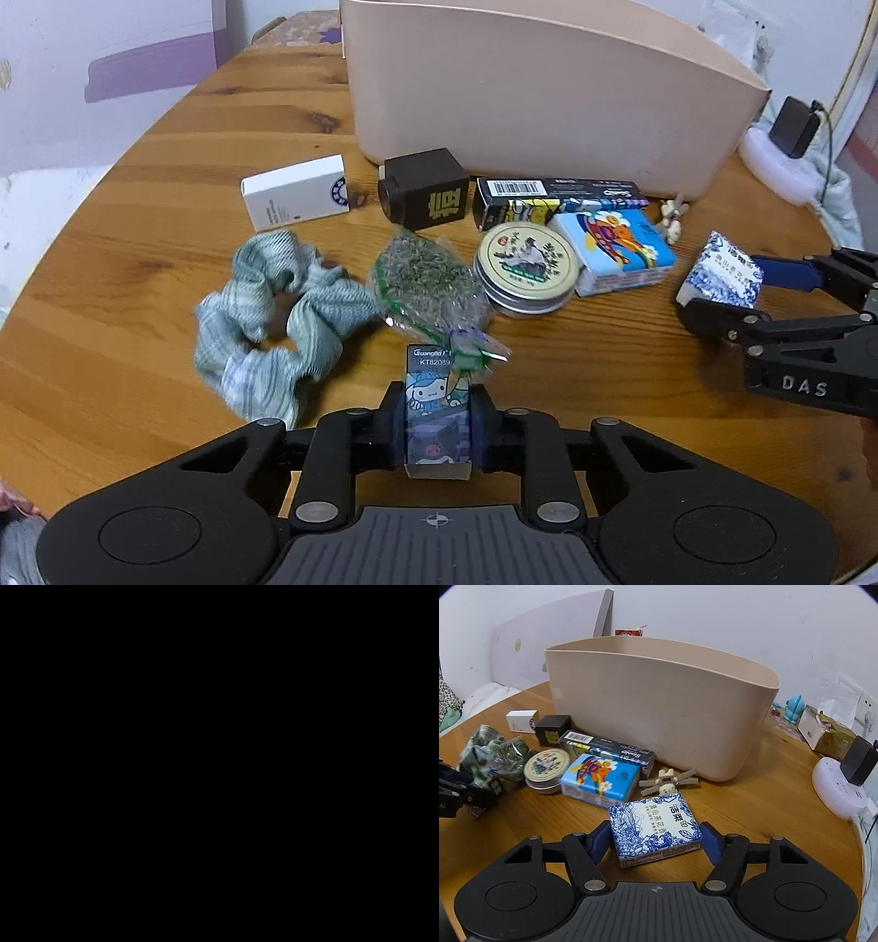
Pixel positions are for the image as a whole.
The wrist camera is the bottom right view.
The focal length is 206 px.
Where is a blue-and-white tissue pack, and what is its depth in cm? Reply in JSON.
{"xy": [656, 829], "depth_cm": 13.5}
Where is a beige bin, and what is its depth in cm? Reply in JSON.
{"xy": [658, 705], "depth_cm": 17.5}
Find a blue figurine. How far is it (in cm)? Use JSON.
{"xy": [794, 710], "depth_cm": 37.8}
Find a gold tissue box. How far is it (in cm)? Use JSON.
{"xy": [829, 733], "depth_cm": 27.9}
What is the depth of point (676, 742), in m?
0.195
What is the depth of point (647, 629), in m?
0.565
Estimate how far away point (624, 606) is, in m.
0.543
